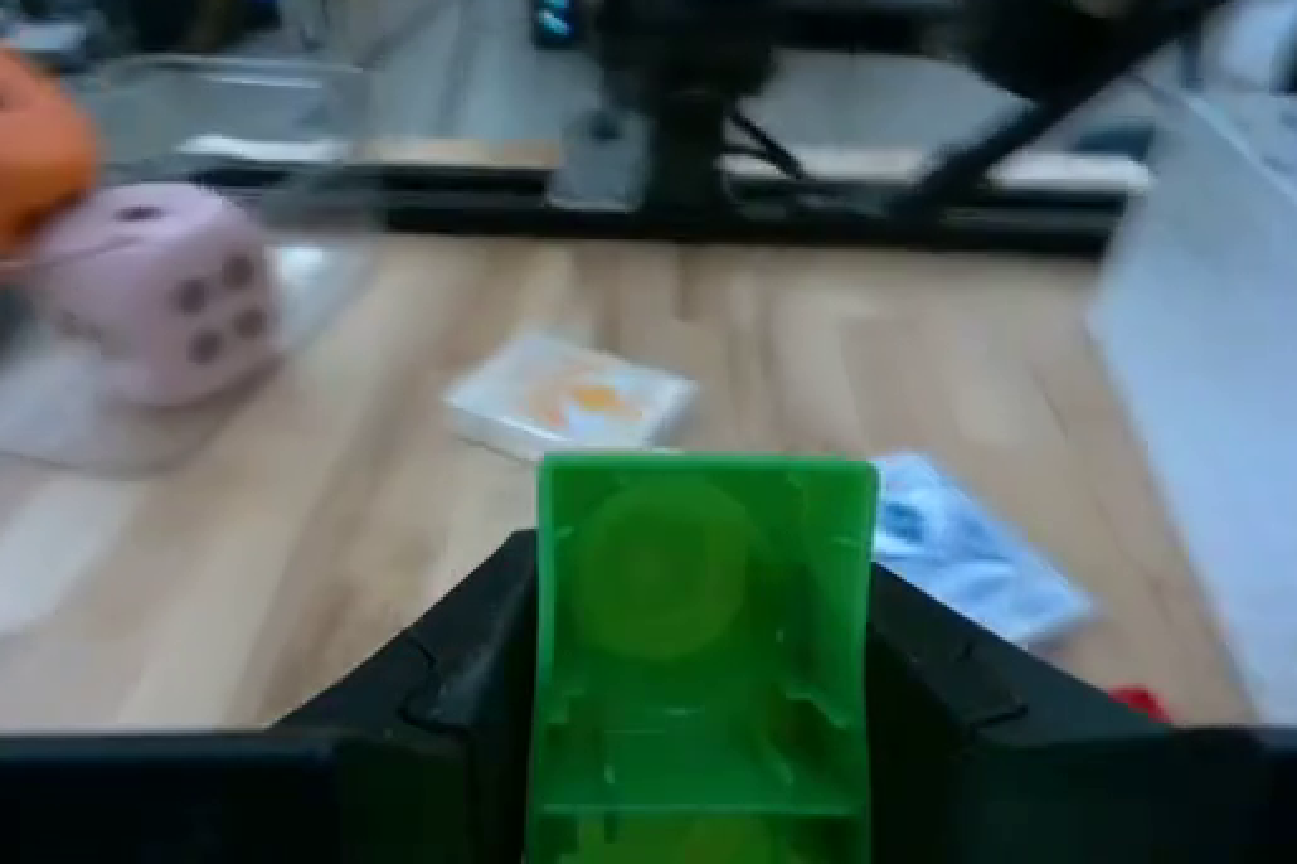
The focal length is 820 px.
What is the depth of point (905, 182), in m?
0.51
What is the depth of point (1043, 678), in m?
0.07
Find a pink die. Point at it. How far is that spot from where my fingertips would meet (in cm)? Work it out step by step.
Where the fingertips would meet: pixel (667, 562), depth ≈ 11.0 cm
Pink die: pixel (157, 283), depth ≈ 34.3 cm
Forward = object depth - fingertip depth = 34.3 - 11.0 = 23.3 cm
Right of the fingertips ≈ -19.4 cm
Down from the fingertips ≈ -7.7 cm
Distance = √(forward² + right² + down²) = √(23.3² + (-19.4)² + (-7.7)²) = 31.3 cm
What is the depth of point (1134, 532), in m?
0.32
